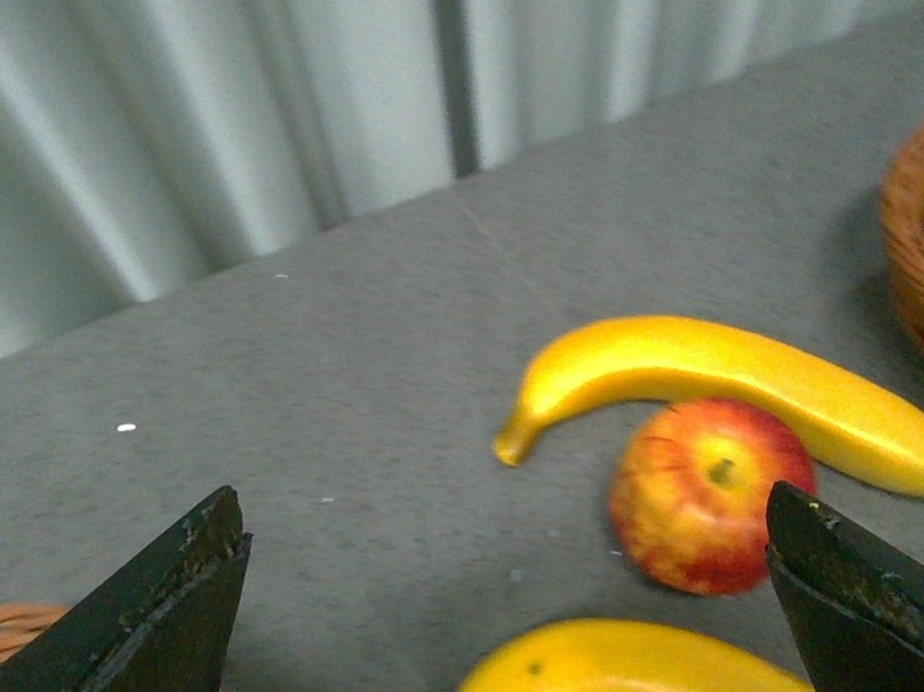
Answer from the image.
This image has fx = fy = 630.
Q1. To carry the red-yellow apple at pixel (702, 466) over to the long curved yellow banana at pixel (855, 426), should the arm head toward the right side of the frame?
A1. yes

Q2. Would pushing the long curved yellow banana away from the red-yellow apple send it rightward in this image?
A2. yes

